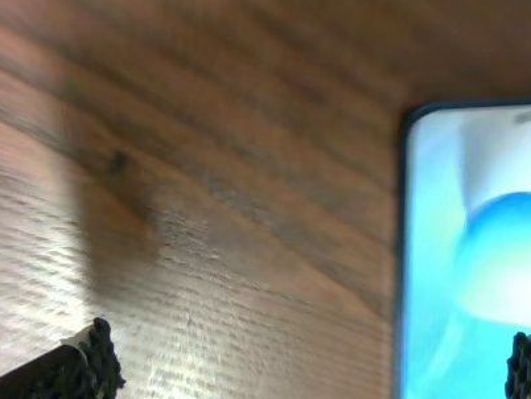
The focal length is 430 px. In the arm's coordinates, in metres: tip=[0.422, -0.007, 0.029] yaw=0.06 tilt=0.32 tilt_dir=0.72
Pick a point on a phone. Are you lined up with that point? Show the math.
Phone: pixel (514, 167)
Spot straight below the gripper: (281, 291)
Gap right in the image ≈ 0.068 m
Gap up in the image ≈ 0.038 m
Image right, in the arm's axes = (cos(yaw), sin(yaw)) = (cos(0.06), sin(0.06)) = (0.998, 0.060)
Image up, in the arm's axes = (-sin(yaw), cos(yaw)) = (-0.060, 0.998)
Move = gap right * image right + gap up * image up = 0.068 * (0.998, 0.060) + 0.038 * (-0.060, 0.998) = (0.066, 0.042) m
New position = tip + move = (0.422, -0.007) + (0.066, 0.042) = (0.488, 0.035) m
Distance to move = sqrt(0.066^2 + 0.042^2) = 0.078 m
Lined up (within 0.02 m)? 0.078 >= 0.02, so no
